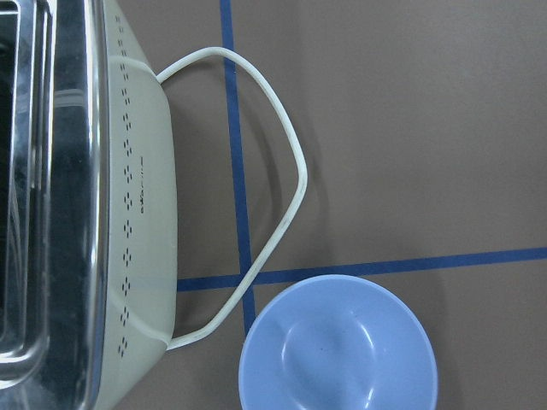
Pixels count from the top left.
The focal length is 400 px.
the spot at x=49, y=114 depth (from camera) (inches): 6.4
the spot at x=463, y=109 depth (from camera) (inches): 14.2
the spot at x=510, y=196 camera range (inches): 13.8
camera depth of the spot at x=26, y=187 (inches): 6.2
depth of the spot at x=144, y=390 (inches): 12.4
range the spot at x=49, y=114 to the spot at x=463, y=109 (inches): 13.2
